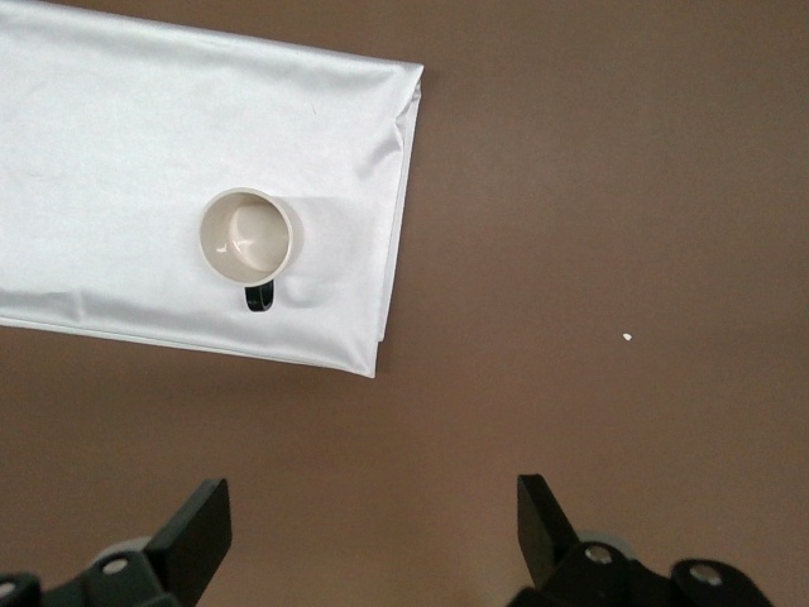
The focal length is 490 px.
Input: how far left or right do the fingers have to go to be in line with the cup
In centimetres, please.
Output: 16.8 centimetres left.
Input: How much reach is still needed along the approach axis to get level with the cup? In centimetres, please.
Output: About 40.5 centimetres.
